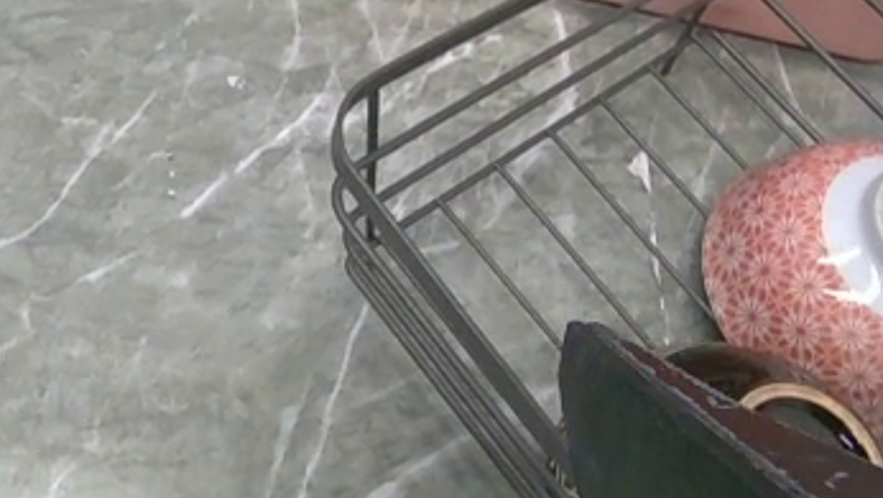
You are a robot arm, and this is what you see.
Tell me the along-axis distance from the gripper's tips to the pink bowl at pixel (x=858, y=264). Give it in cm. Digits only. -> 12.5
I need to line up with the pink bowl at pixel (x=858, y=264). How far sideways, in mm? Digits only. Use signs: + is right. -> 190
